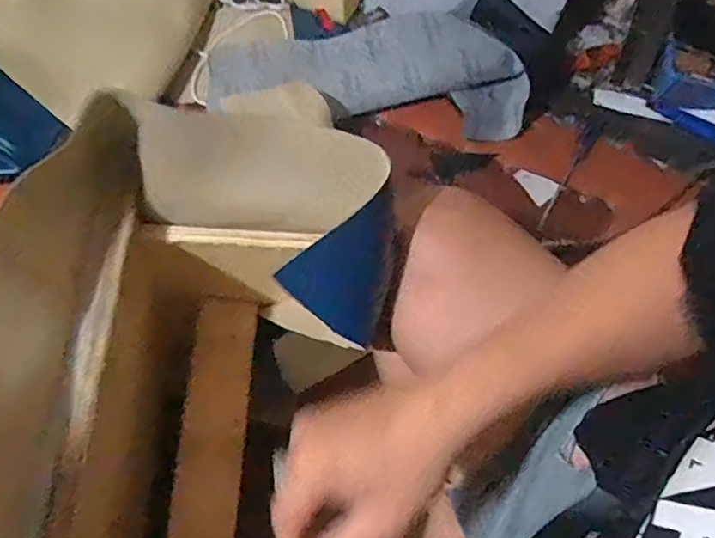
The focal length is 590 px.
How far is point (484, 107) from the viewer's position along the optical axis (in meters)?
0.933

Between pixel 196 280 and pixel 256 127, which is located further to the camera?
pixel 196 280

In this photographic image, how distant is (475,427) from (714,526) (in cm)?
12.0

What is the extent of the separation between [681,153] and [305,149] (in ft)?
2.381

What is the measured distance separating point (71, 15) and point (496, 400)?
3.095 feet

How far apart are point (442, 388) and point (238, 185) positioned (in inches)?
9.11

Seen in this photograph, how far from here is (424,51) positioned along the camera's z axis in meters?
0.926

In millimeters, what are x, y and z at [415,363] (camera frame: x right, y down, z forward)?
(47, 78, 485)

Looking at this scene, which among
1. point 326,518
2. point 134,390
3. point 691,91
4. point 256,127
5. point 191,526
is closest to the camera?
point 326,518

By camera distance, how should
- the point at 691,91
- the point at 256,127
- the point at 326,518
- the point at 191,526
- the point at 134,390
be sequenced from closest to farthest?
the point at 326,518
the point at 256,127
the point at 191,526
the point at 134,390
the point at 691,91

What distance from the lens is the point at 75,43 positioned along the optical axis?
959 millimetres

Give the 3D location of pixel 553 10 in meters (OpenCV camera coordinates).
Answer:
(0.286, -0.377, 0.889)

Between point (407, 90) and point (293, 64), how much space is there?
0.191 meters

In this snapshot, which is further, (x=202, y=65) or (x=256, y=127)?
(x=202, y=65)

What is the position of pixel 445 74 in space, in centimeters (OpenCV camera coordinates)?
(13.6, -30.1, 93.0)

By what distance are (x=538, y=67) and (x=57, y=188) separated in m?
0.754

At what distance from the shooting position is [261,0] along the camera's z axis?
101.4 centimetres

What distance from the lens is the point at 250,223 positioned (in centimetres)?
48.2

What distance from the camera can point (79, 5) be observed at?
0.943 m

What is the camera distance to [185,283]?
1.966 feet

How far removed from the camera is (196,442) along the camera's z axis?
1.792 ft

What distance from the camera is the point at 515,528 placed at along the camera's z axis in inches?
18.21

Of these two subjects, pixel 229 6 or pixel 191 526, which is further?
pixel 229 6
